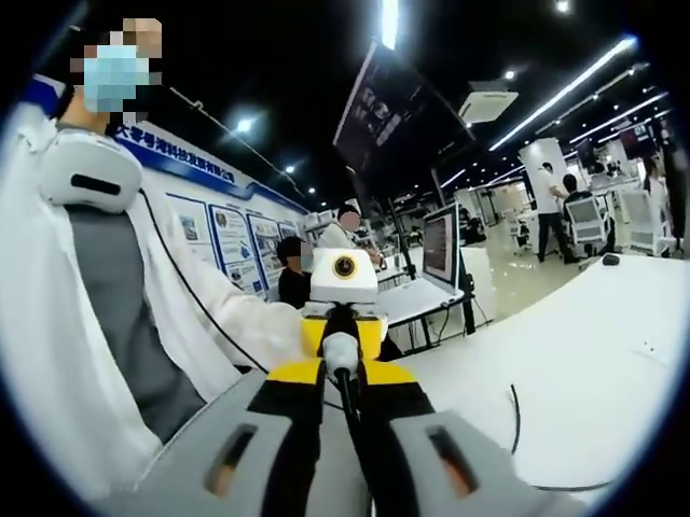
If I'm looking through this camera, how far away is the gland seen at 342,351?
About 12.0 centimetres from the camera.
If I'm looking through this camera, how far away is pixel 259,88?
About 190.6 centimetres from the camera.
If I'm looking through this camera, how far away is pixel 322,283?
About 25.3 centimetres from the camera.
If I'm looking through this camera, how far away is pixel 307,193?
About 494.0 centimetres from the camera.
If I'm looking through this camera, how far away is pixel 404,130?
About 53.9 centimetres from the camera.
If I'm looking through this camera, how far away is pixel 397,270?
About 149.2 centimetres from the camera.
